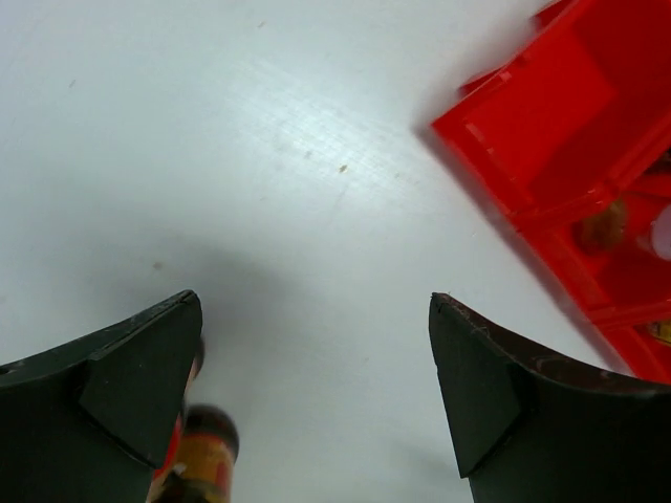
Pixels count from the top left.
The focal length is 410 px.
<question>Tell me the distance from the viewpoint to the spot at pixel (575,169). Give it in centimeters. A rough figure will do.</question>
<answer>Maybe 34 centimeters.</answer>
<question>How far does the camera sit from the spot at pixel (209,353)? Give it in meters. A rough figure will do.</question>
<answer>About 0.36 meters from the camera.</answer>
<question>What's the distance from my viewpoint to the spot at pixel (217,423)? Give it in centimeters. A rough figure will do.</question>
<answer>Depth: 35 centimeters.</answer>
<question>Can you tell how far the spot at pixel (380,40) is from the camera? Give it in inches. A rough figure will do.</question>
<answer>About 13 inches.</answer>
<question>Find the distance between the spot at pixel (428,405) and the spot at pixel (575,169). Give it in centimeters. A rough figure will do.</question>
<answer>approx 25 centimeters</answer>
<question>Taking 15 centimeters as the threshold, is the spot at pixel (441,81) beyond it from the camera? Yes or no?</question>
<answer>Yes</answer>
